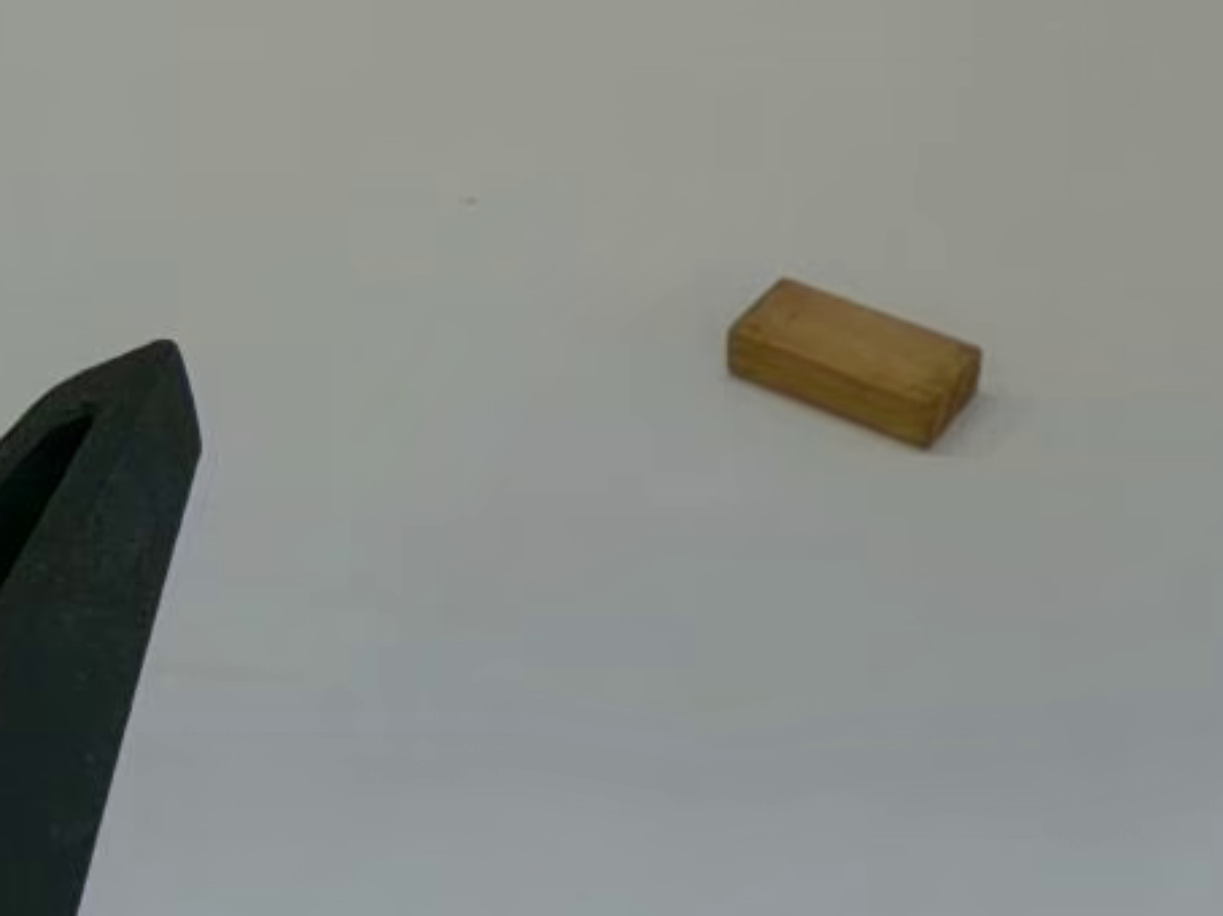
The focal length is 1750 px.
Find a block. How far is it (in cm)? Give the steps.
Location: (857, 362)
Edges: (741, 316), (964, 403)
Size in the image = √((964 - 741)² + (403 - 316)²) = 239 px
Physical size ≈ 6.2 cm
Distance from the camera = focal length × physical size / size in the image = 1750 × 6.2 / 239 = 45.4 cm
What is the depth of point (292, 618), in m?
0.39
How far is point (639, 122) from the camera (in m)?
0.56
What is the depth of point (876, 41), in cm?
60.7
